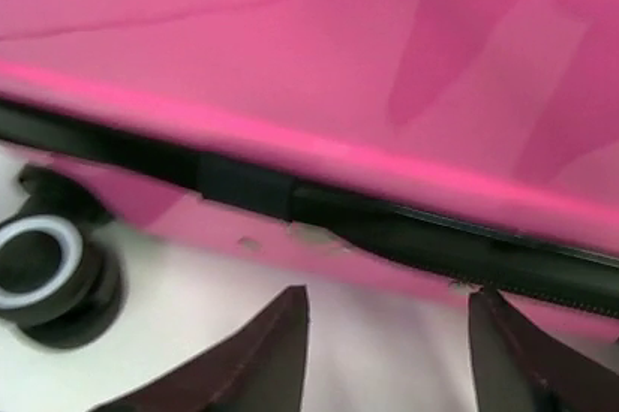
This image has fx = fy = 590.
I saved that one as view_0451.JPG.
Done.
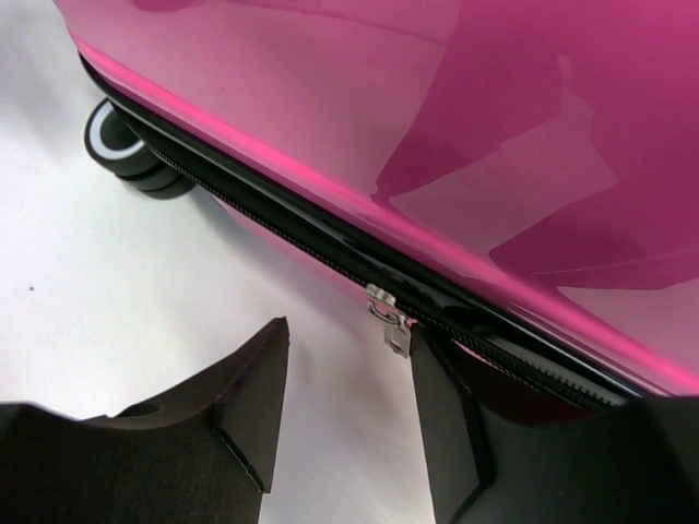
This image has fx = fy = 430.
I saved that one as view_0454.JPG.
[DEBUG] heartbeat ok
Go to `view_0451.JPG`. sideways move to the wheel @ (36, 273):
16.2 centimeters to the left
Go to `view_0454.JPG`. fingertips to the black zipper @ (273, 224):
4.4 centimeters
